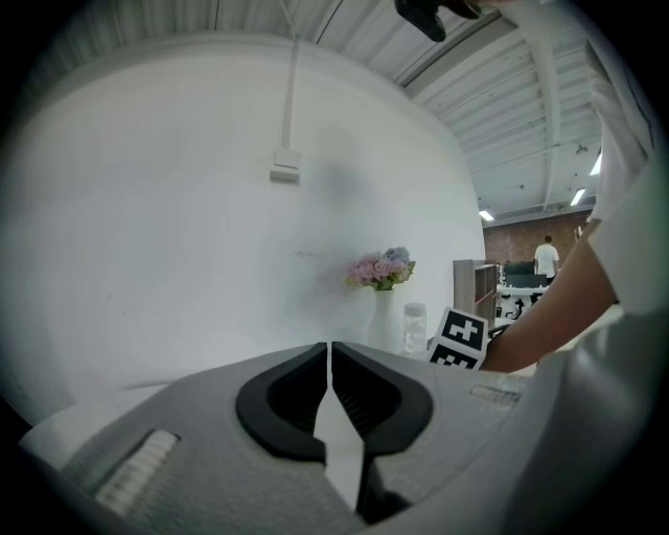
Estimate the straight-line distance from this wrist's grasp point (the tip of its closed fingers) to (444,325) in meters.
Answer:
0.148

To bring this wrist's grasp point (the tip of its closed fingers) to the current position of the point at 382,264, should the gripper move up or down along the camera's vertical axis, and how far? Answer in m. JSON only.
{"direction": "up", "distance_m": 0.055}

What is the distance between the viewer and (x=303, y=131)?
461 millimetres

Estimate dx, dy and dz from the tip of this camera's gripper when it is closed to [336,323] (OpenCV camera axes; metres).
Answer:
(0.006, 0.131, 0.372)

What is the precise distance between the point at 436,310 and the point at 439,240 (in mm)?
396

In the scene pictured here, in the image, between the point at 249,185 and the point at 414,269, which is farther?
the point at 414,269

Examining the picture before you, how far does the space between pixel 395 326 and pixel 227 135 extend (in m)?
0.775

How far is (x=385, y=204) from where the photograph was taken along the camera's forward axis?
0.607 metres

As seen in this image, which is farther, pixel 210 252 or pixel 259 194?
pixel 259 194

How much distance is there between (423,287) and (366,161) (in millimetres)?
634

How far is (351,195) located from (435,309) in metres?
0.725

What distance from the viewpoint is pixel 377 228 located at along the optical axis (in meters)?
0.580

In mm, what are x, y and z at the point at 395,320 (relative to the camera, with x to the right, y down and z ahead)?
(184, 158, 422)

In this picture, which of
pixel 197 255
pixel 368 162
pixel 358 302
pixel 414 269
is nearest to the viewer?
pixel 197 255

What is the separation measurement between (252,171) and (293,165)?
121mm

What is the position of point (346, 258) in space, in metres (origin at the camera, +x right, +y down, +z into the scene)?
(0.048, -0.023, 0.512)

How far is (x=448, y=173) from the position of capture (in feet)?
3.207

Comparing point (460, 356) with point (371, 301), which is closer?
point (460, 356)

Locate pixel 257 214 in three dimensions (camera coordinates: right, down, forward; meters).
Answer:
(-0.202, -0.139, 0.397)

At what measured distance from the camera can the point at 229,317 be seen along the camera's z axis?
35.1cm

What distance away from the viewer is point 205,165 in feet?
1.083

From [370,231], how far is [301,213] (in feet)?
0.849

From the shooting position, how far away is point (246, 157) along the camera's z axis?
38.2 centimetres

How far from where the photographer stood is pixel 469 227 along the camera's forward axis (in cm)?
108.7

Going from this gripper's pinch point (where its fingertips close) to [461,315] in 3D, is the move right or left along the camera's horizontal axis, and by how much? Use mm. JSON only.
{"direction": "right", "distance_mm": 164}

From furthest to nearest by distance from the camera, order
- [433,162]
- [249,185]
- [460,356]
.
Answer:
[433,162]
[249,185]
[460,356]

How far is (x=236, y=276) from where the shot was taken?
36.7 centimetres
